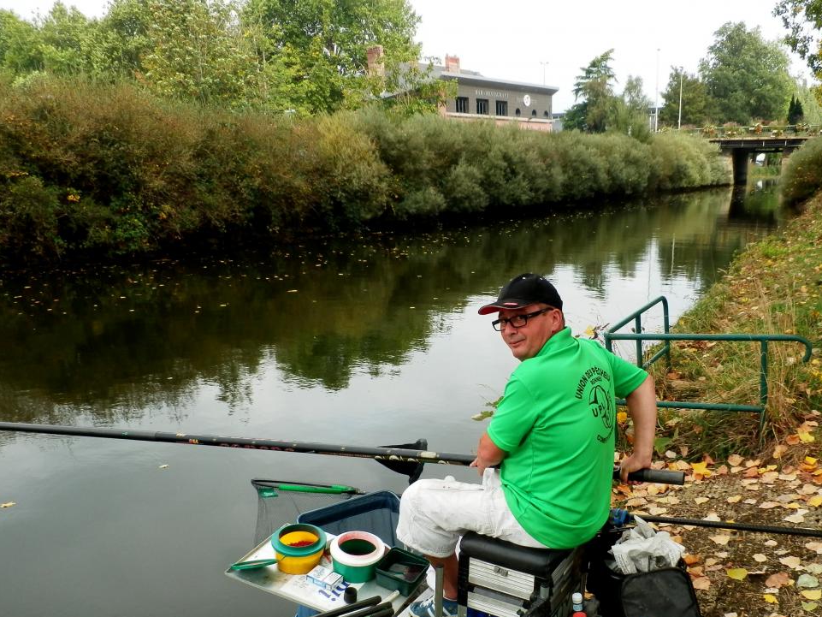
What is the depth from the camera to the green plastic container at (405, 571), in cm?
394.1
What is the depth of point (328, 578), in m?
3.928
